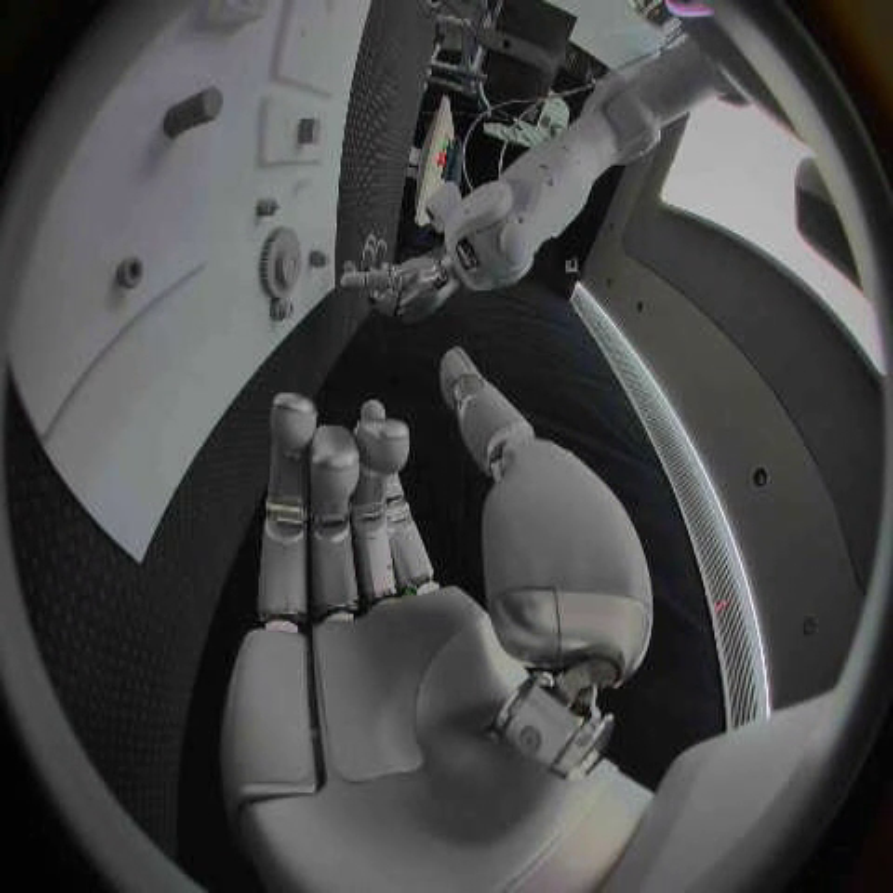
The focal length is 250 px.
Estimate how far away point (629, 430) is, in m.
1.478
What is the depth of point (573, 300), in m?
2.665
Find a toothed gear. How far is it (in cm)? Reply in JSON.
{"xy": [279, 255], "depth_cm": 18.9}
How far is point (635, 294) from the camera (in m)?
1.650
